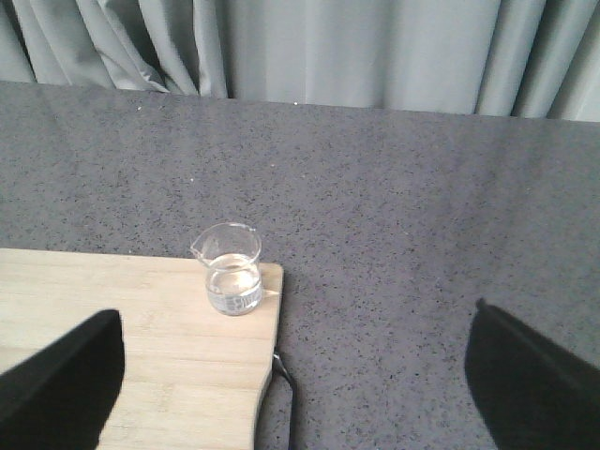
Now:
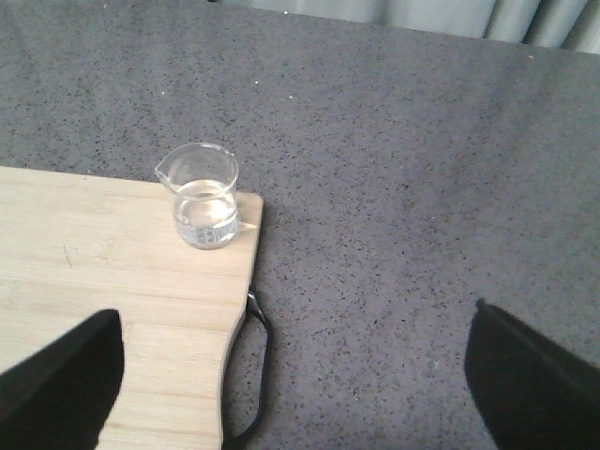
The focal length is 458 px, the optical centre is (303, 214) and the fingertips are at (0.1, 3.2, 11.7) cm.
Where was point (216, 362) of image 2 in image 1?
[247, 417]
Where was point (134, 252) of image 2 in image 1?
[172, 321]
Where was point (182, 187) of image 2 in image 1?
[213, 260]
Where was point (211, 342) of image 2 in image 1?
[242, 399]
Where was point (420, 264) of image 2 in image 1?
[429, 322]
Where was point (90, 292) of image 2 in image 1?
[135, 358]
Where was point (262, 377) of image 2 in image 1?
[289, 431]
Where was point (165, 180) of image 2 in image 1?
[199, 256]
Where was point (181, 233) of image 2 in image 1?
[213, 302]
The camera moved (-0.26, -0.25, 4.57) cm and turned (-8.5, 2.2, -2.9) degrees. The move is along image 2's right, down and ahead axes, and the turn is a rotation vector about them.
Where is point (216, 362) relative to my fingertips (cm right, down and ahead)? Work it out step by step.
In image 1: (247, 417)
Lens distortion: small, but the parallax is too slight for a reliable depth
Estimated depth ≈ 27.3 cm
Right of the camera = (x - centre x) × depth / focal length = (216 - 303) × 27.3 / 458 = -5.2 cm
Down from the camera = (y - centre y) × depth / focal length = (362 - 214) × 27.3 / 458 = 8.8 cm
Offset = (right, down, depth) - fingertips = (-5.2, 8.8, 27.3) - (0.1, 3.2, 11.7) = (-5.3, 5.6, 15.6) cm
Would the fingertips close on that exact spot? no
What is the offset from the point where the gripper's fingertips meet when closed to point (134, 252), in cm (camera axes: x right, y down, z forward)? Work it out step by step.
In image 1: (172, 321)
Lens distortion: small
Without the rotation = (172, 321) rotated by (8.5, -2.2, 2.9) degrees = (152, 245)
Shift in x = 152 - 134 = 18 px
Pixels from centre = 152 - 303 = -151 px
Depth = (focal length × move right - pixels from centre × move ahead) / shift = (458 × (-0.26) - (-151) × 4.57) / 18 = (-119.08 - (-690.07)) / 18 = 570.99 / 18 = 31.7 cm
Right of the camera = (x - centre x) × depth / focal length = (134 - 303) × 31.7 / 458 = -11.7 cm
Down from the camera = (y - centre y) × depth / focal length = (252 - 214) × 31.7 / 458 = 2.6 cm
Offset = (right, down, depth) - fingertips = (-11.7, 2.6, 31.7) - (0.1, 3.2, 11.7) = (-11.8, -0.6, 20.0) cm
Would the fingertips close on that exact spot? no
